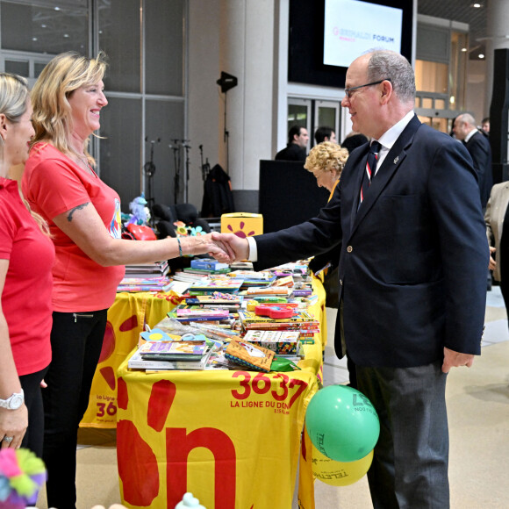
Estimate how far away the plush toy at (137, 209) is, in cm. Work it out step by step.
Edge pixels: (142, 194), (142, 225)
True span ≈ 20.2 cm
Span in the image = 225 - 194 = 31 px
Focal length ≈ 630 px
Depth = focal length × true span / span in the image = 630 × 20.2 / 31 = 410.5 cm
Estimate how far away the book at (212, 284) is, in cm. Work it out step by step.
Edge pixels: (189, 286), (242, 284)
True span ≈ 26.3 cm
Span in the image = √((242 - 189)² + (286 - 284)²) = 53 px
Depth = focal length × true span / span in the image = 630 × 26.3 / 53 = 312.6 cm
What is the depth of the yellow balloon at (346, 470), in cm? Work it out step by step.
Edge pixels: (311, 458), (371, 463)
True span ≈ 18.4 cm
Span in the image = √((371 - 311)² + (463 - 458)²) = 60 px
Depth = focal length × true span / span in the image = 630 × 18.4 / 60 = 193.2 cm
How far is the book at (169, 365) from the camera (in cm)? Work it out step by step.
Edge pixels: (129, 359), (209, 360)
True span ≈ 27.0 cm
Span in the image = √((209 - 129)² + (360 - 359)²) = 80 px
Depth = focal length × true span / span in the image = 630 × 27.0 / 80 = 212.6 cm
